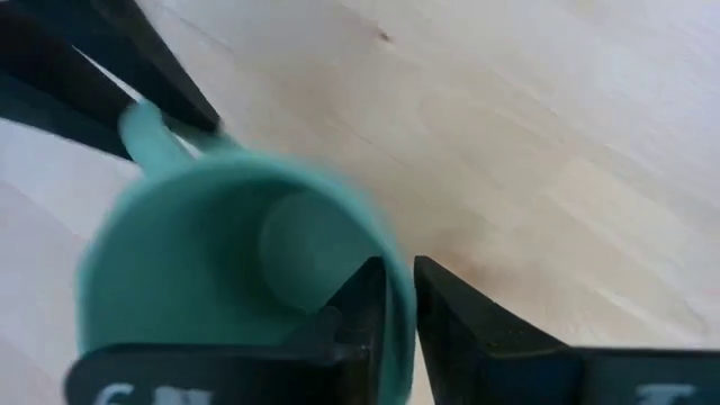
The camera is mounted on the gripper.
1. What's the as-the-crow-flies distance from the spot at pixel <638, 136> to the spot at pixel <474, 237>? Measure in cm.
8.5
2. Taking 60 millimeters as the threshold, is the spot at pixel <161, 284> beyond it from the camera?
yes
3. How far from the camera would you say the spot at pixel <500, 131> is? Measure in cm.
17.3
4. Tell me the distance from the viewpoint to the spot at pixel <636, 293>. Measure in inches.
6.5
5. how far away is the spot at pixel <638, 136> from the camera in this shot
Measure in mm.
161
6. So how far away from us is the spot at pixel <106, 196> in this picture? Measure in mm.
220
